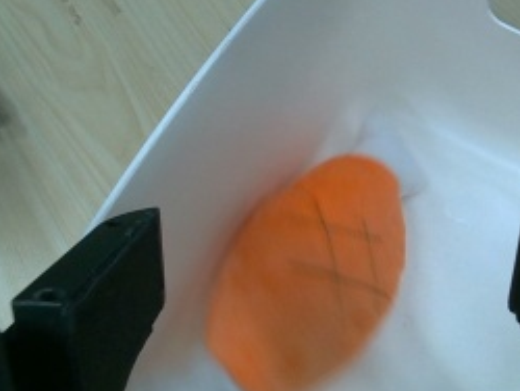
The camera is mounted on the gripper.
Quick check: width of the orange toy? I need it in centimetres. No need to be exact.
about 8 centimetres
From end to end, how long is the orange toy? I need it in centimetres. No need to be exact.
about 11 centimetres
What's the camera's distance to the orange toy? I need it in centimetres. No need to be exact.
about 20 centimetres
